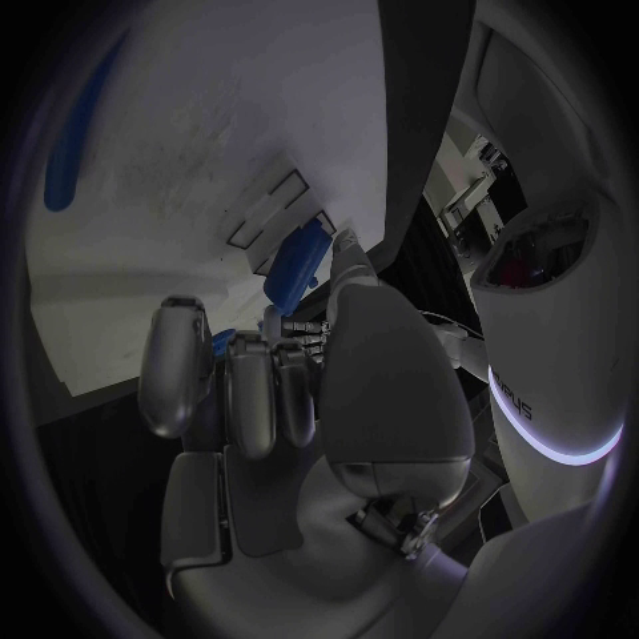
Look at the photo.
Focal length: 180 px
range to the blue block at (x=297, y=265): 12.6 centimetres
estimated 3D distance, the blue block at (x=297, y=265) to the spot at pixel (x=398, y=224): 26.5 centimetres
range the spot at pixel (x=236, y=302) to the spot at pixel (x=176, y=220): 14.0 centimetres
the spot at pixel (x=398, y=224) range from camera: 29.7 centimetres
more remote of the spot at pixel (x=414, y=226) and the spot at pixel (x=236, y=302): the spot at pixel (x=414, y=226)
